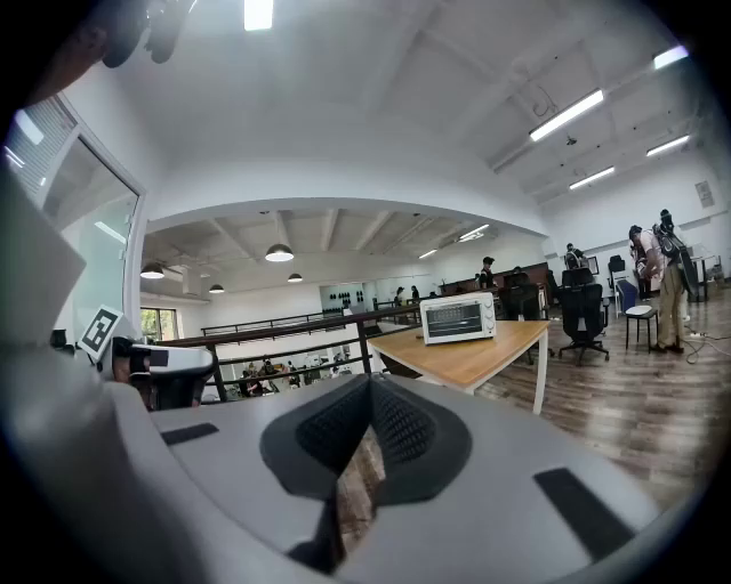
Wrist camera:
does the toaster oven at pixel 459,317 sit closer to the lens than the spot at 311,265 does Yep
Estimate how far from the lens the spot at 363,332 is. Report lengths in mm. 1518 millimetres
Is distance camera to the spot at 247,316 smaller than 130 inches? Nope
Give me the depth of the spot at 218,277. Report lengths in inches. 196.0 inches
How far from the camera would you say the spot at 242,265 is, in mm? 5339 millimetres
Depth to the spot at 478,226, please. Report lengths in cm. 475.3 centimetres
